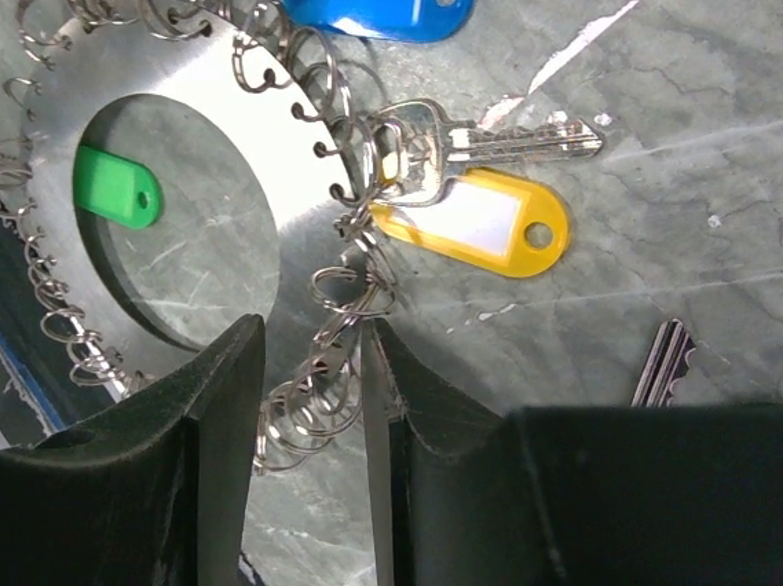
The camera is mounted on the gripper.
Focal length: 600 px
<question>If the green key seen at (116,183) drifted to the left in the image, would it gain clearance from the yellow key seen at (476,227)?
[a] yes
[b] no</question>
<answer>a</answer>
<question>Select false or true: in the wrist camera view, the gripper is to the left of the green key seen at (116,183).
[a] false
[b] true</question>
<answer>a</answer>
